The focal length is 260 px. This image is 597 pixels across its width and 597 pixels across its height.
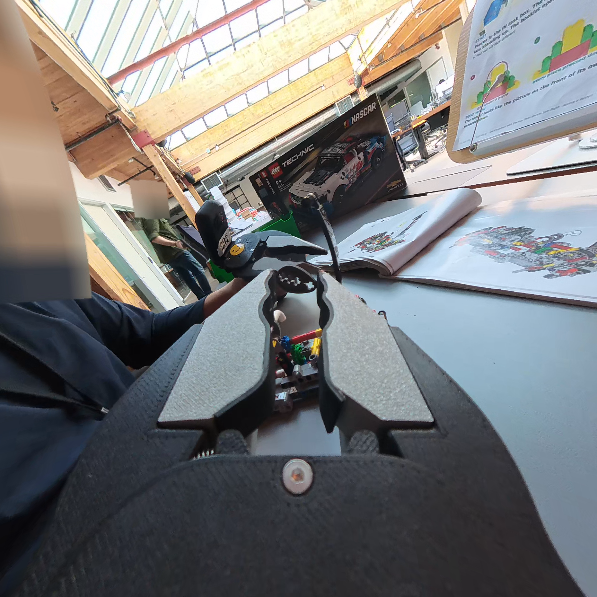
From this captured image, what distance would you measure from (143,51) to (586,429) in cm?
751.9

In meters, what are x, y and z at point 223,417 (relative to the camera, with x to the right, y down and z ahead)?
(-0.019, 0.029, 0.064)

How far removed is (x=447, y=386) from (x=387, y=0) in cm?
745.5

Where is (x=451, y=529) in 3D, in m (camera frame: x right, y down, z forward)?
(0.026, 0.039, 0.044)

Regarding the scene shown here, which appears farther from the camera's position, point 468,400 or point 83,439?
point 83,439

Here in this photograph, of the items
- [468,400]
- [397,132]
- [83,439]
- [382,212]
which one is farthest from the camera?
[397,132]

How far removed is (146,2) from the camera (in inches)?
182.32

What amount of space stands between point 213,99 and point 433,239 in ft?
19.945

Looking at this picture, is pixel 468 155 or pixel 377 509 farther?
pixel 468 155

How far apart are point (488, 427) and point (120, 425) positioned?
88 mm

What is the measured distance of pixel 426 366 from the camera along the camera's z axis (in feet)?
0.259

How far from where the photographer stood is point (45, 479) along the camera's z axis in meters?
0.212

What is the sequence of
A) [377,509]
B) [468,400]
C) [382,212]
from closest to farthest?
[377,509], [468,400], [382,212]

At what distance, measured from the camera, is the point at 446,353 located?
19.8cm

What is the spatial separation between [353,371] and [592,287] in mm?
216

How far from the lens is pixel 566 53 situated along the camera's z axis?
1.005 feet

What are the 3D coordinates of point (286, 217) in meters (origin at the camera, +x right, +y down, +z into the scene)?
(-0.045, -0.291, 0.929)

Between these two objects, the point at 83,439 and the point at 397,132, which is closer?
the point at 83,439

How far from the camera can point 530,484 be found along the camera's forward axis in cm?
11.6

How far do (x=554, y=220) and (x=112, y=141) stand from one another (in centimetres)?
633.8

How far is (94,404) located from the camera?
291mm

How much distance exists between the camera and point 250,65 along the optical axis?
4828 mm

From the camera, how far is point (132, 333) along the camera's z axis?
1.532 ft
